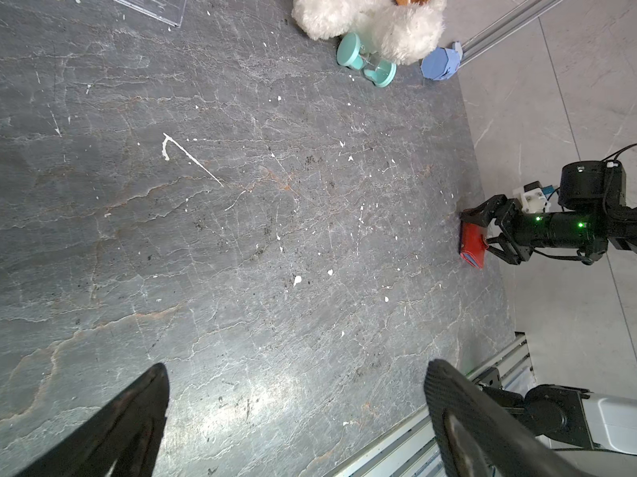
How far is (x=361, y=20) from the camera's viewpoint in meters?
0.392

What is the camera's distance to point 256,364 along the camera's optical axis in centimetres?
26.3

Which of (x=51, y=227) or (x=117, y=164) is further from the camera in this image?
(x=117, y=164)

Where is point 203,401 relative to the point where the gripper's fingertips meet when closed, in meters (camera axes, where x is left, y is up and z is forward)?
(0.092, -0.084, 0.133)

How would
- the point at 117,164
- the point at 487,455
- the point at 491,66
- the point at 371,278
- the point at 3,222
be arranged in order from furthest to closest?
the point at 491,66
the point at 371,278
the point at 117,164
the point at 3,222
the point at 487,455

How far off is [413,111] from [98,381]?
61.9 centimetres

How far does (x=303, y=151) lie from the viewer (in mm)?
347

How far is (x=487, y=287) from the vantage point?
636mm

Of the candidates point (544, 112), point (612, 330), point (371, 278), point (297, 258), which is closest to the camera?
point (297, 258)

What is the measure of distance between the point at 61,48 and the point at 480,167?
0.887m

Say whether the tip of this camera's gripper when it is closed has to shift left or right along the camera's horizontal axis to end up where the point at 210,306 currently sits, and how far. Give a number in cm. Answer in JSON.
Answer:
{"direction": "left", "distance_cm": 9.3}

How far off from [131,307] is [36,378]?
0.210 feet

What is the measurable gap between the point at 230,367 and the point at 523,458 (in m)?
0.234

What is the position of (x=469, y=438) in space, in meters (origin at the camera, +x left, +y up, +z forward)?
(-0.044, -0.055, 0.085)

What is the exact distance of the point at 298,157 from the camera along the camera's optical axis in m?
0.339

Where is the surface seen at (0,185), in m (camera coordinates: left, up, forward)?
(0.218, 0.034, 0.166)

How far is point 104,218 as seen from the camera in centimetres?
20.1

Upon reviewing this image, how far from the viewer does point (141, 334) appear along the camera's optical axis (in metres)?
0.207

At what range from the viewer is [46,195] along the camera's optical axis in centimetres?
18.1

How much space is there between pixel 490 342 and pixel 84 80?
2.477 ft

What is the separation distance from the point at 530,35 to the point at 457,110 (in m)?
0.233

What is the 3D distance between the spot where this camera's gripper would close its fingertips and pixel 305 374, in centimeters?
21.9

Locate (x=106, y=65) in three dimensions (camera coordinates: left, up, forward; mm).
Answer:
(187, 142, 216)

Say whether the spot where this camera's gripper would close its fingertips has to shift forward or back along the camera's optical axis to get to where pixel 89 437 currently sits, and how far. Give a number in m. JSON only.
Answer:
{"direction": "back", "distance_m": 0.035}

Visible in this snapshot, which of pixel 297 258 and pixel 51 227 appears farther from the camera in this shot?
pixel 297 258

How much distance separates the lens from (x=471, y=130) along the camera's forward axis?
0.795 metres

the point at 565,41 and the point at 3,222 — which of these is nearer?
the point at 3,222
